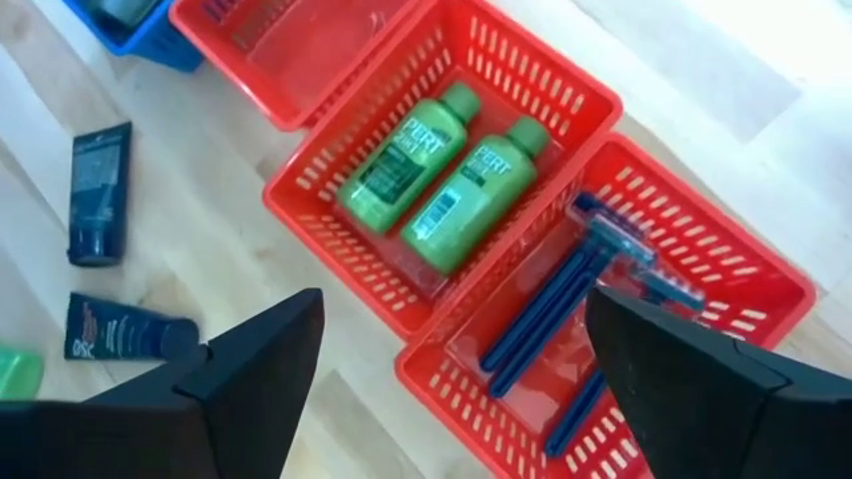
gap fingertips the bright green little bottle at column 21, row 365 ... 0.335 meters
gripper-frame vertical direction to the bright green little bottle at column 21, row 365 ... down
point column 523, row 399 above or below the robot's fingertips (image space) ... below
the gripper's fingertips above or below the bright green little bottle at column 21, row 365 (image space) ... above
